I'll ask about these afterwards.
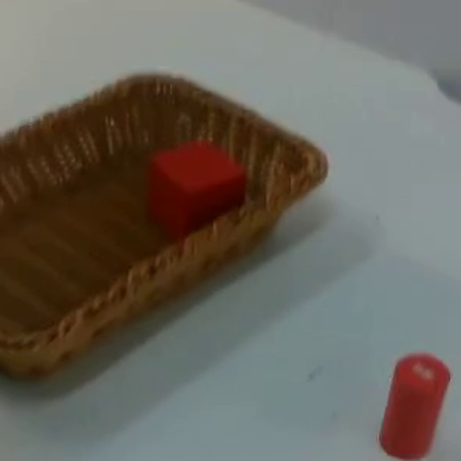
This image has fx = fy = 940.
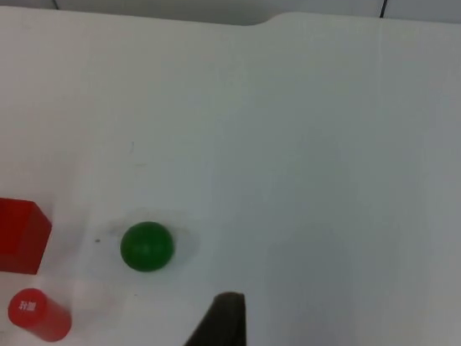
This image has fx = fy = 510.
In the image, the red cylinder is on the left.
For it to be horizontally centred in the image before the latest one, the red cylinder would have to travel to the left.
